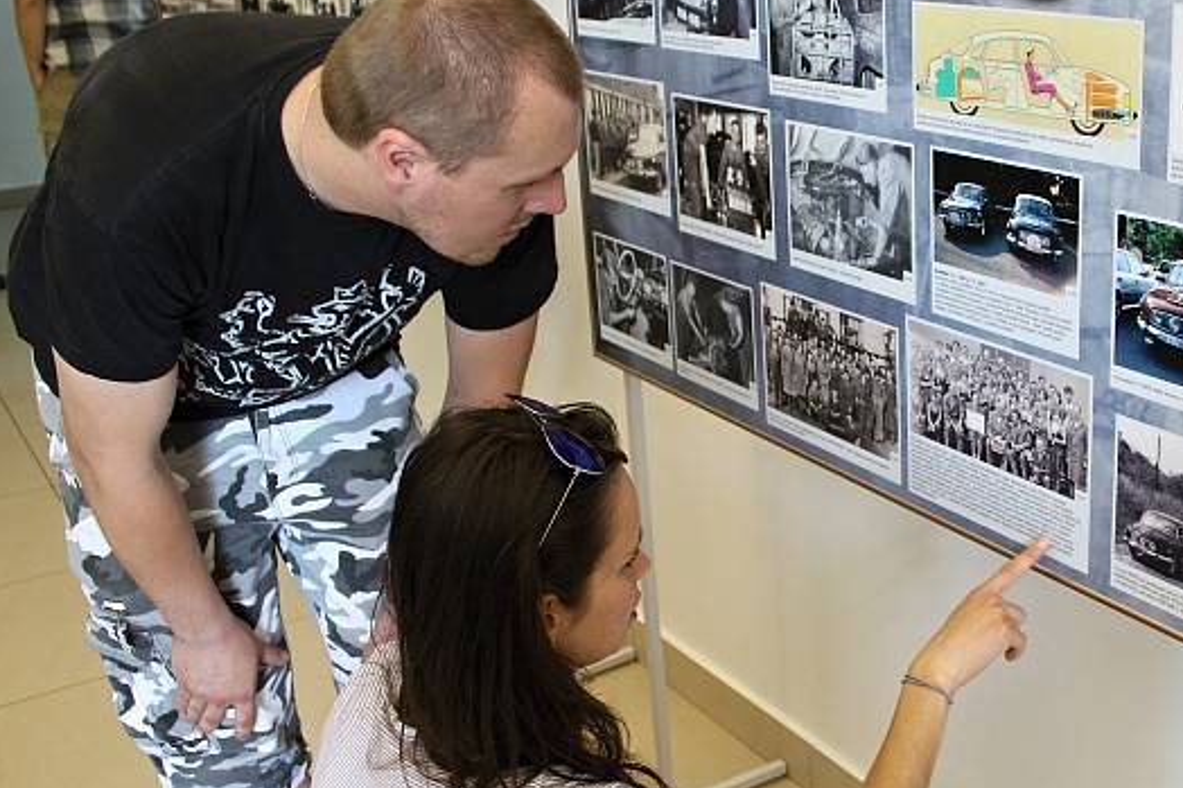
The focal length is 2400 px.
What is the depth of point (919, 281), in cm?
246.1
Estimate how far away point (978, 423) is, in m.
2.439
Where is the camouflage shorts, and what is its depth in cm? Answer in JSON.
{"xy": [240, 533], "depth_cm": 276.6}
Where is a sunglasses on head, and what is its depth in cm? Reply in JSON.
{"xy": [561, 450], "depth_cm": 208.4}
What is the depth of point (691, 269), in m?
2.860
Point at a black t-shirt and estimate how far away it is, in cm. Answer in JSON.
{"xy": [226, 231], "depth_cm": 240.6}
